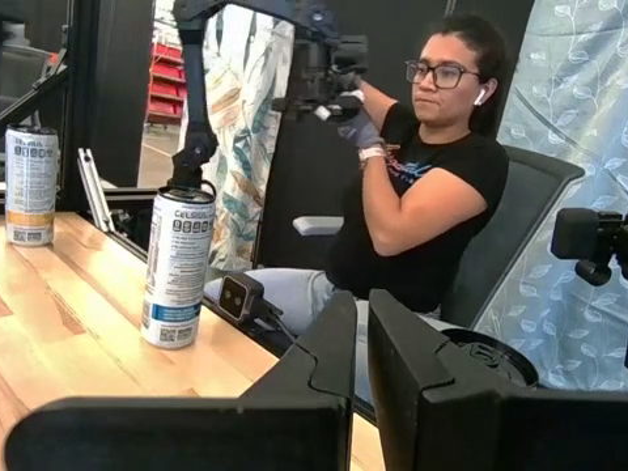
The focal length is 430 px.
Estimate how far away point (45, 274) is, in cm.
51.7
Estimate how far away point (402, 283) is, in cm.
83.6
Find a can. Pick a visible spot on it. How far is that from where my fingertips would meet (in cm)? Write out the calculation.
Where the fingertips would meet: at (359, 313), depth ≈ 11.0 cm
Can: at (33, 152), depth ≈ 54.2 cm
Ahead = object depth − fingertip depth = 54.2 − 11.0 = 43.2 cm
Right of the fingertips ≈ -38.1 cm
Down from the fingertips ≈ -13.2 cm
Distance = √(ahead² + right² + down²) = √(43.2² + (-38.1)² + (-13.2)²) = 59.1 cm
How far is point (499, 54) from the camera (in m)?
0.73
